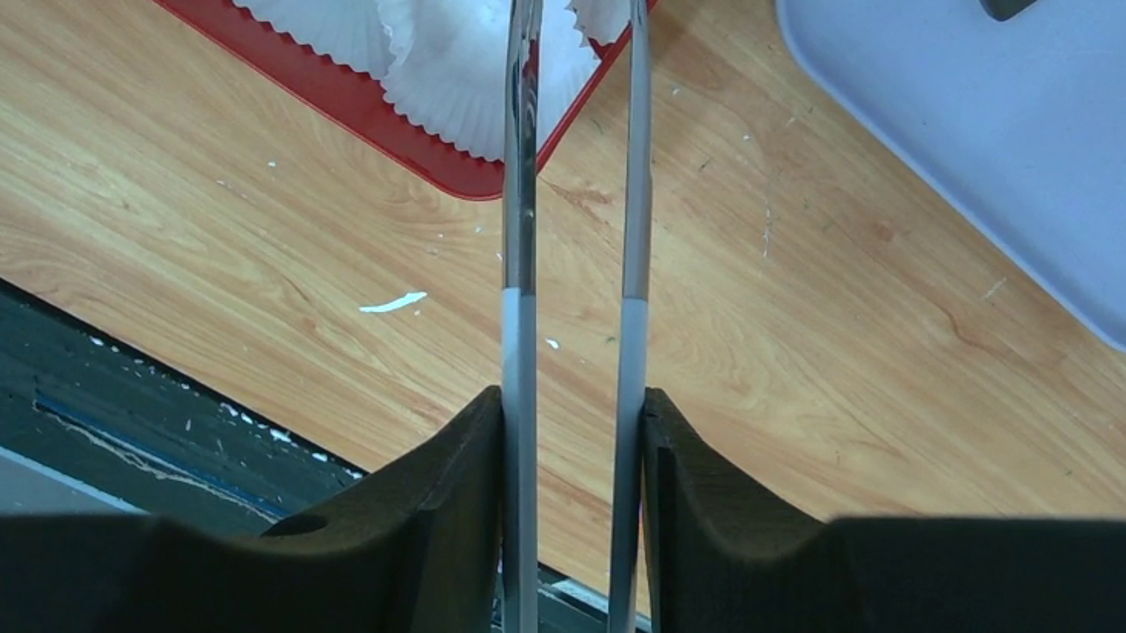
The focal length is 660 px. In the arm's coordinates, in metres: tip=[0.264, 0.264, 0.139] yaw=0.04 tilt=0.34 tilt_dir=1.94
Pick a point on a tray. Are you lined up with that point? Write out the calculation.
Tray: at (1066, 114)
Where the gripper would land: (624, 203)
Offset right in the picture ≈ 0.144 m
Offset up in the picture ≈ 0.039 m
Picture right, in the arm's axes = (cos(yaw), sin(yaw)) = (cos(0.04), sin(0.04)) = (0.999, 0.040)
Picture up, in the arm's axes = (-sin(yaw), cos(yaw)) = (-0.040, 0.999)
Move = offset right × picture right + offset up × picture up = 0.144 × (0.999, 0.040) + 0.039 × (-0.040, 0.999) = (0.142, 0.045) m
New position = tip + move = (0.264, 0.264) + (0.142, 0.045) = (0.406, 0.309) m
Distance to move = √(0.142² + 0.045²) = 0.149 m
Lined up (within 0.02 m)? 0.149 ≥ 0.02, so no
